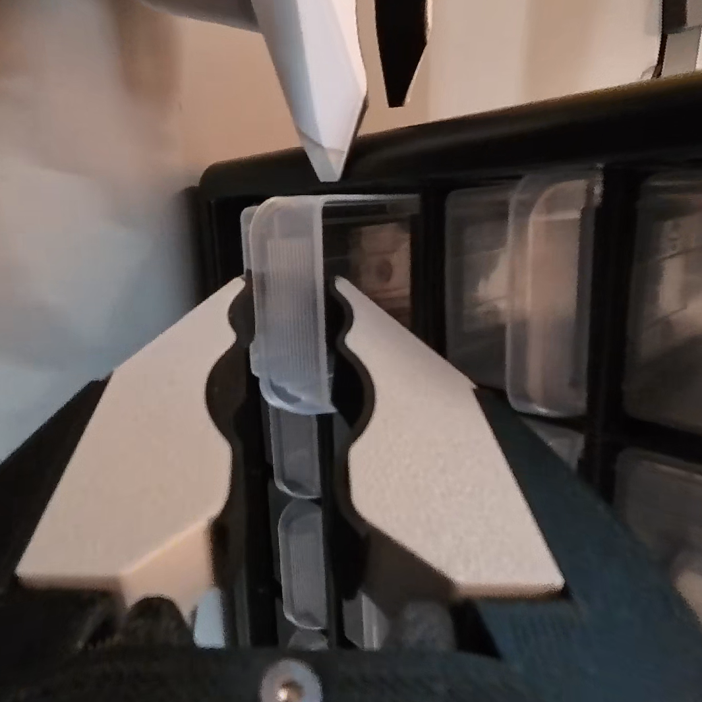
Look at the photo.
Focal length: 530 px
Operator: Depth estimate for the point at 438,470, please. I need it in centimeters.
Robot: around 8.1 centimeters
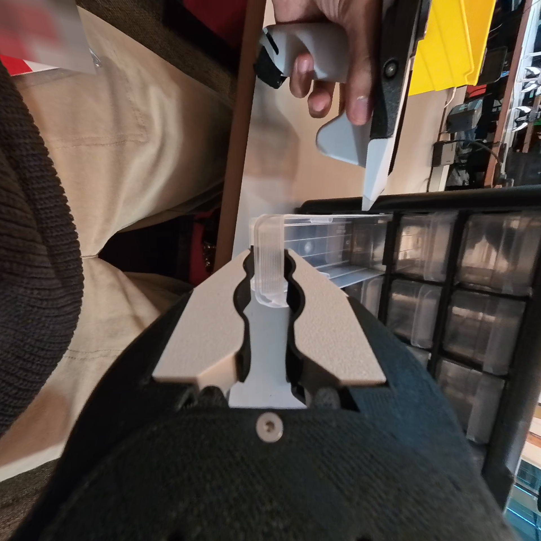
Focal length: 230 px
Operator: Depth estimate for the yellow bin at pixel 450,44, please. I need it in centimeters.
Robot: around 29.4 centimeters
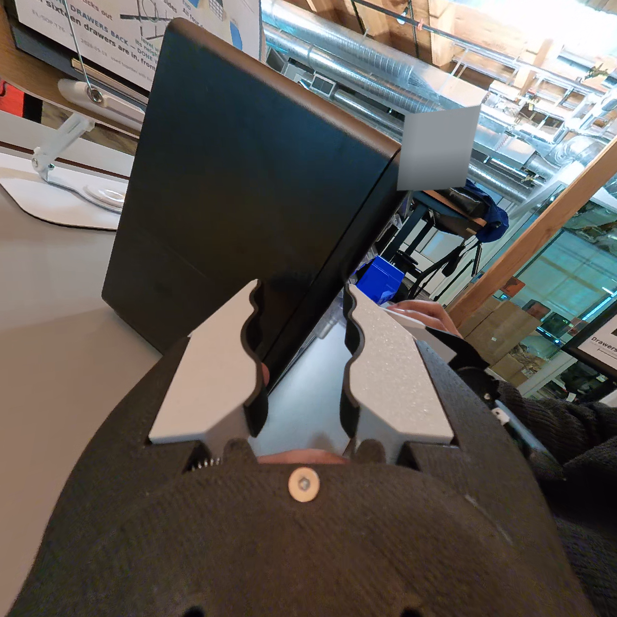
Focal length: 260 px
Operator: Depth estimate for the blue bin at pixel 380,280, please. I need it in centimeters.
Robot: around 54.7 centimeters
